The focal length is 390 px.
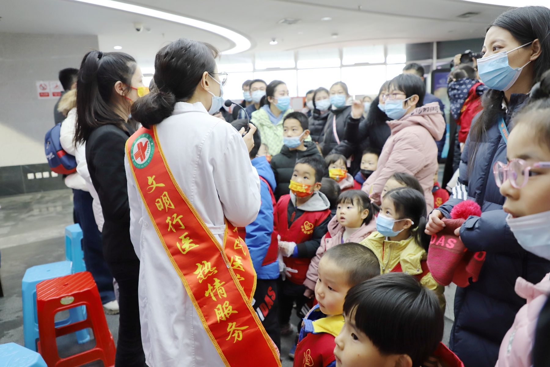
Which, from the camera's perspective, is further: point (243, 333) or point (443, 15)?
point (443, 15)

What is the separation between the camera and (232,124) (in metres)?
2.08

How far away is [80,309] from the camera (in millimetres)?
2582

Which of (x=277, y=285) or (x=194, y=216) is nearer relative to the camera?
(x=194, y=216)

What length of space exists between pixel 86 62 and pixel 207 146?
87 cm

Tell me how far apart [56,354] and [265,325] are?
112 cm

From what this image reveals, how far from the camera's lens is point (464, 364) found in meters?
1.25

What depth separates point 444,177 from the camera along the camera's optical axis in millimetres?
4582

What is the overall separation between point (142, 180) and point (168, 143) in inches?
5.9

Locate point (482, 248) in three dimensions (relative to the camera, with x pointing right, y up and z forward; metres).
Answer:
(0.57, -0.18, 1.06)

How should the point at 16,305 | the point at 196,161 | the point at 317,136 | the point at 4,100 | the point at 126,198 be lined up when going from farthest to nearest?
the point at 4,100, the point at 317,136, the point at 16,305, the point at 126,198, the point at 196,161

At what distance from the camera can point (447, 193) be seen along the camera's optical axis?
291cm

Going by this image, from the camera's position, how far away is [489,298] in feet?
3.92

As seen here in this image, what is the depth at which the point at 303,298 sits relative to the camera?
2342 mm

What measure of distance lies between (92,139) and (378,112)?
2.11 metres

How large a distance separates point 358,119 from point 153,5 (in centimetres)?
425

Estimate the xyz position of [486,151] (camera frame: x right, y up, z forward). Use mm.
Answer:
(665, 101, 1230)

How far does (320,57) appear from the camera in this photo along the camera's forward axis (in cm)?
1205

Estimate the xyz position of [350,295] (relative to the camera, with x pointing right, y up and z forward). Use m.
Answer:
(0.19, -0.29, 1.00)

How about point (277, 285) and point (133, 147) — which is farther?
point (277, 285)

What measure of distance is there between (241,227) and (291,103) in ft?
26.8

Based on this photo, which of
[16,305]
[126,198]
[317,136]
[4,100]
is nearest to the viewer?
[126,198]

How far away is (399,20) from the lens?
7660 mm
